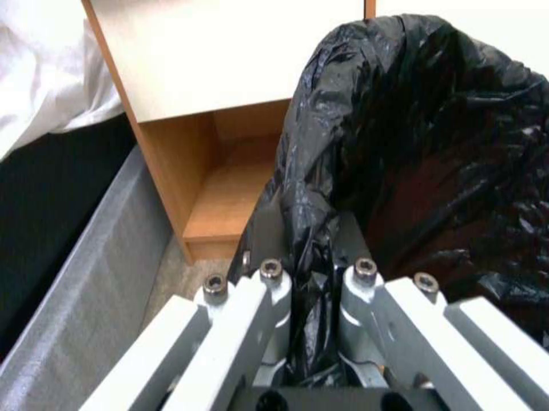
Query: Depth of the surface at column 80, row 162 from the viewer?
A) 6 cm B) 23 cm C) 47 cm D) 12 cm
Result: C
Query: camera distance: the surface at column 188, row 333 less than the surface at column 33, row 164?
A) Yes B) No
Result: A
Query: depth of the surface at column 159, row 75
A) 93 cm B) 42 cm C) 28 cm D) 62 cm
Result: B
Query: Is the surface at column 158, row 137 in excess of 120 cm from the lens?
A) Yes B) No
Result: B
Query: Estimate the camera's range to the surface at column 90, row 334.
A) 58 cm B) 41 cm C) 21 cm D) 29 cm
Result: B
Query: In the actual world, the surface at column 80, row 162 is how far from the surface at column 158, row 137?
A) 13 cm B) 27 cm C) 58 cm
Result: A
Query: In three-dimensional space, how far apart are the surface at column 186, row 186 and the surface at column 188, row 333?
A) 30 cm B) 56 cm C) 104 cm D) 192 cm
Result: B
